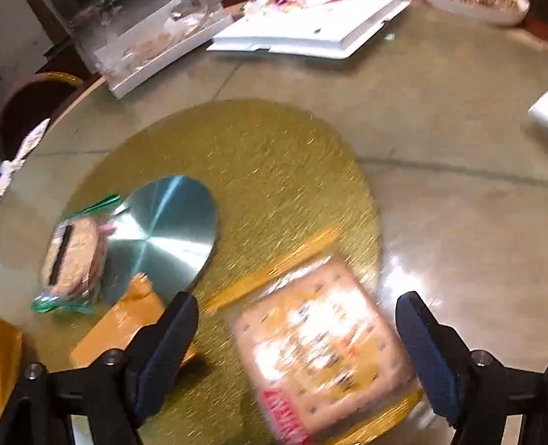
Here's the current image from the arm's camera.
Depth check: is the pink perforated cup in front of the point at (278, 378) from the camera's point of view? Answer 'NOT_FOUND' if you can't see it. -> NOT_FOUND
